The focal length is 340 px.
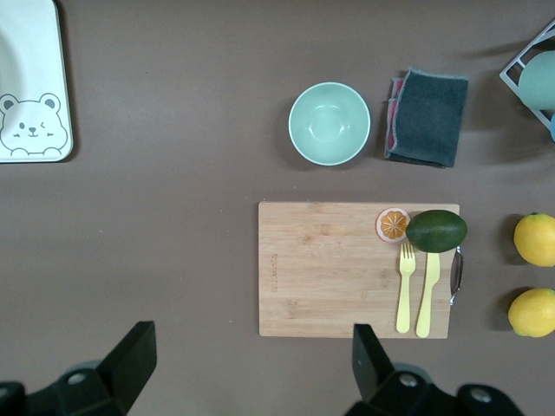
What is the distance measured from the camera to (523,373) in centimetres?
60.1

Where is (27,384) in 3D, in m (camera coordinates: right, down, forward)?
(-0.480, 0.333, 0.634)

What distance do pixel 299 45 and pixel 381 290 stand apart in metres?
0.425

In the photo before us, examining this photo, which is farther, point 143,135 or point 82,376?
point 143,135

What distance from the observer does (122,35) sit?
53.6 cm

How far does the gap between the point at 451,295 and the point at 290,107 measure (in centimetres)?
41.8

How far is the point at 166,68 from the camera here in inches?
21.31

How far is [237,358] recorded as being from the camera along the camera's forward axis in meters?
0.616

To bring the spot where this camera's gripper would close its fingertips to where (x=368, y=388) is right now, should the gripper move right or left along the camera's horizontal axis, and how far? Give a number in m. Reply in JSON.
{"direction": "right", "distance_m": 0.043}

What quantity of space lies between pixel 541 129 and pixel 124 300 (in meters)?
0.766

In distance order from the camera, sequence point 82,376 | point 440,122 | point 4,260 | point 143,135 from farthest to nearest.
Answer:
1. point 4,260
2. point 143,135
3. point 440,122
4. point 82,376

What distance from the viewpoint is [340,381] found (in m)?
0.616

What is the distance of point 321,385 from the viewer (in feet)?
2.029

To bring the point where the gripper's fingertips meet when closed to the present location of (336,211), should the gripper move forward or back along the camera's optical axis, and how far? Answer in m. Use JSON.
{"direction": "forward", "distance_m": 0.389}

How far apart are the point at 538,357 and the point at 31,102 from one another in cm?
98.2

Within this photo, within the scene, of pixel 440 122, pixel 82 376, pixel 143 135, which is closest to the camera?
pixel 82 376

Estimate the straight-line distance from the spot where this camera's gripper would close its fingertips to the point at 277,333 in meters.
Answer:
0.457

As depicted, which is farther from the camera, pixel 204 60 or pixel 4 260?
pixel 4 260

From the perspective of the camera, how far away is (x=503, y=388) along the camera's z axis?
60.7 cm

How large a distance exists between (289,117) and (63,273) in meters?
0.487

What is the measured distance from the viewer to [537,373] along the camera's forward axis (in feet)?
1.969

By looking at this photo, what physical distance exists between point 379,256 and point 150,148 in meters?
0.424

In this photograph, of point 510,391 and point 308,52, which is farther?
point 510,391

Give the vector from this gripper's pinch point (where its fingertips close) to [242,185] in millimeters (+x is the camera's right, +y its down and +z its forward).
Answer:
(-52, -101, 403)

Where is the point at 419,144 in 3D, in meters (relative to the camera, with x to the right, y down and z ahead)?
(0.215, -0.100, 0.514)

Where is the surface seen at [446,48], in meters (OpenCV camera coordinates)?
(0.262, -0.254, 0.522)

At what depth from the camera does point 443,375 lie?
0.607m
